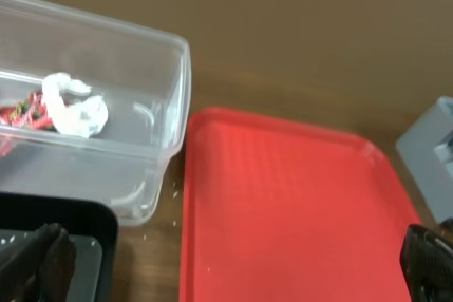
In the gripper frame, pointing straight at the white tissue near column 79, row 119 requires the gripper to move down.
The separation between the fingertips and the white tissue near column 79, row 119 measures 31 cm.
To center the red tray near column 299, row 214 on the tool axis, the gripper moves 7 cm to the right and 20 cm down.
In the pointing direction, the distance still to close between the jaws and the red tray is 23 cm.
